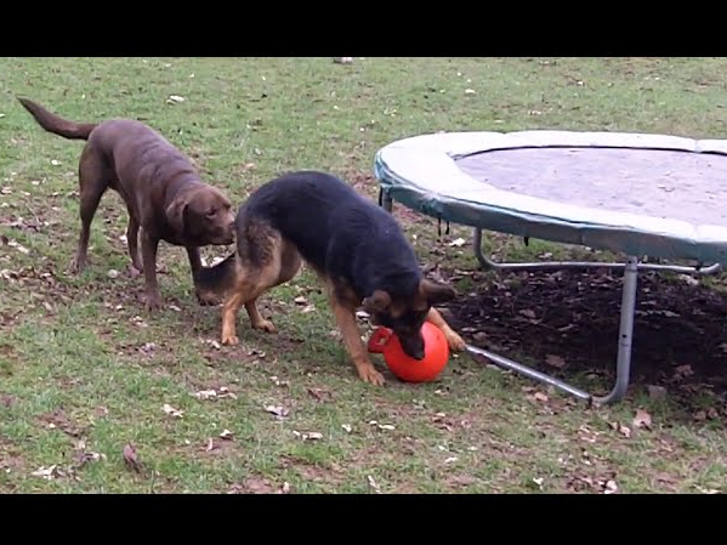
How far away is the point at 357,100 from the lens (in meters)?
13.7

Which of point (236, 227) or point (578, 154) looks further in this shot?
point (578, 154)

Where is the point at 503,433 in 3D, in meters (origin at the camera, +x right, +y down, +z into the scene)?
(0.66, 0.77, 5.69)

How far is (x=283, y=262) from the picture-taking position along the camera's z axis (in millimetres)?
6790

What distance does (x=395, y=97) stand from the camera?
14.0 meters

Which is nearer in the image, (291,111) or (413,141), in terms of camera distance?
(413,141)

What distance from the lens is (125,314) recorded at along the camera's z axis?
273 inches

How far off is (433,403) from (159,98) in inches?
307

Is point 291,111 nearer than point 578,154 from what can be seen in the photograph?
No

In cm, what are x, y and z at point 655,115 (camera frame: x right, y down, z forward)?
(337, -180, 1382)

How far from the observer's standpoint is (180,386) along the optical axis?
5.84 m

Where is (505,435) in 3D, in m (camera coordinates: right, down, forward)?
(0.67, 0.77, 5.68)

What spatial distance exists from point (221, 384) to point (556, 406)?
1731 millimetres

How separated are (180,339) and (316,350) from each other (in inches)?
30.4

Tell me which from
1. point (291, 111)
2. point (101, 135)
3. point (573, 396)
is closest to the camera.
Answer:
point (573, 396)

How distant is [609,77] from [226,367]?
11197 mm

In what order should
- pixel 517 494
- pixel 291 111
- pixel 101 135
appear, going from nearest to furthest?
pixel 517 494
pixel 101 135
pixel 291 111

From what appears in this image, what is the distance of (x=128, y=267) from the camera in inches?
312

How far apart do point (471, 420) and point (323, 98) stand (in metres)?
8.29

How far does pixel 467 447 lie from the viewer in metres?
5.48

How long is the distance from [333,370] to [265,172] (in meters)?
4.16

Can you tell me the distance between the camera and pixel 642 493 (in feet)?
16.7

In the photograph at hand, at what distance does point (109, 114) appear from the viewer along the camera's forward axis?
12.1 metres
